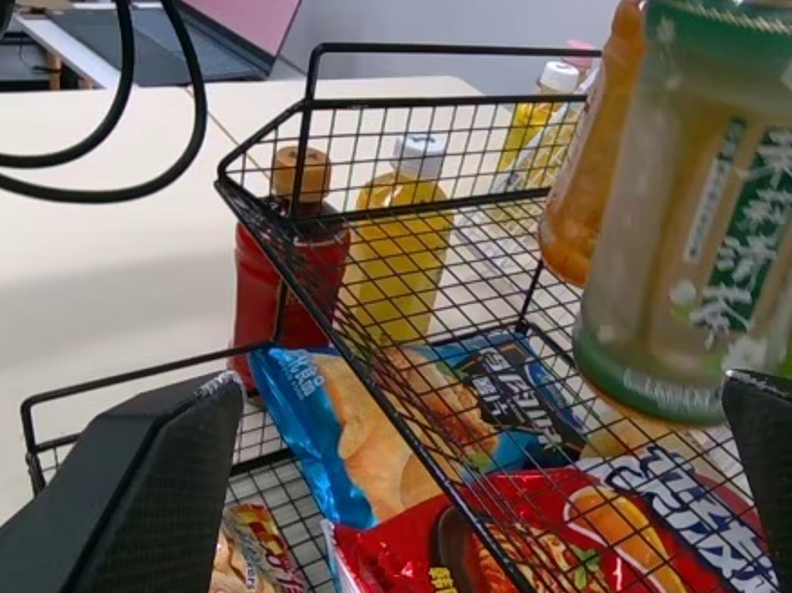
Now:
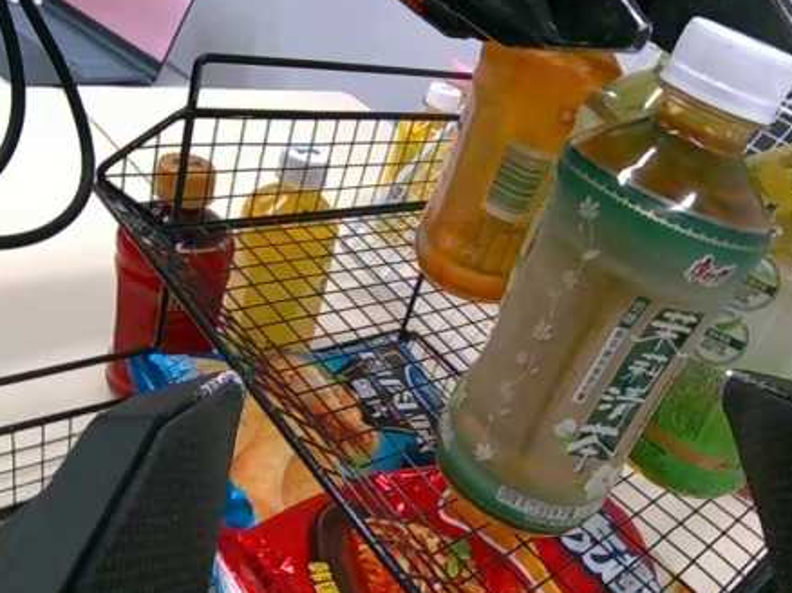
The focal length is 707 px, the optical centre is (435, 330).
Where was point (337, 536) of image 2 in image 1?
[457, 540]
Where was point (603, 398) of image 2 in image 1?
moved
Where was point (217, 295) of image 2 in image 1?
[334, 289]
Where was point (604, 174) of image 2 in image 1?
moved
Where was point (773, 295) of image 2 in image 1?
out of view
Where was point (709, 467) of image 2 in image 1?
out of view
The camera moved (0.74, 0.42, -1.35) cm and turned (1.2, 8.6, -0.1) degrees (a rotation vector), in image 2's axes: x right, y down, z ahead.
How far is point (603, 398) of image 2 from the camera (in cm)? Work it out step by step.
Same point in image 1: it moved, so can't triangulate
Depth by eye ≈ 18.5 cm
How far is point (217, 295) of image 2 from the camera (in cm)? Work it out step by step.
Same point in image 1: (334, 289)
Lens distortion: small
With the camera's turn undone = (334, 289) rotated by (-1.2, -8.6, 0.1) degrees = (223, 302)
Shift in y = 302 - 295 = 7 px, too small to triangulate
Depth by eye ≈ 38.2 cm
